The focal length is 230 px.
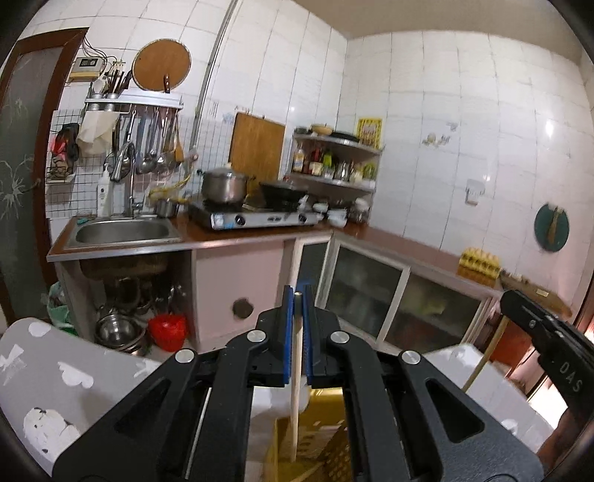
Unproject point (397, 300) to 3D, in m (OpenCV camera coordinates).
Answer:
(0.575, 0.370, 1.193)

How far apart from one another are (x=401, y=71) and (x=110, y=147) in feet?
7.394

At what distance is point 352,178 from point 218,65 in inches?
51.70

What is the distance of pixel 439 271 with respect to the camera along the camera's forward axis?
3.292ft

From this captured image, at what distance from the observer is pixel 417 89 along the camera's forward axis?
1.429m

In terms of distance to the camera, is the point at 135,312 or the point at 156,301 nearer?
the point at 135,312

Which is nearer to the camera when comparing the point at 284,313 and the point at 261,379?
the point at 261,379

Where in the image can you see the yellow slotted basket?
(319, 441)

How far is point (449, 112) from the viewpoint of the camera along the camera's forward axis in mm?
1290

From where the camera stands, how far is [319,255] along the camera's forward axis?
57.84 inches

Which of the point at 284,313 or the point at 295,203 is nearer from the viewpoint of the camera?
the point at 284,313

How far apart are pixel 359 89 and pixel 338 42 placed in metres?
0.644

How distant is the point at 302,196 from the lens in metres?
1.410

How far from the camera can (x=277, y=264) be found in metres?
1.300

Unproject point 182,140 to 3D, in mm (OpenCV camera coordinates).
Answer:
(-689, -577, 1167)

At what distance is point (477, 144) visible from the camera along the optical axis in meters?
1.180

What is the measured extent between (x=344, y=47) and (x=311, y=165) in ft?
4.960

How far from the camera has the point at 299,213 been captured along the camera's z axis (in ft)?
4.384
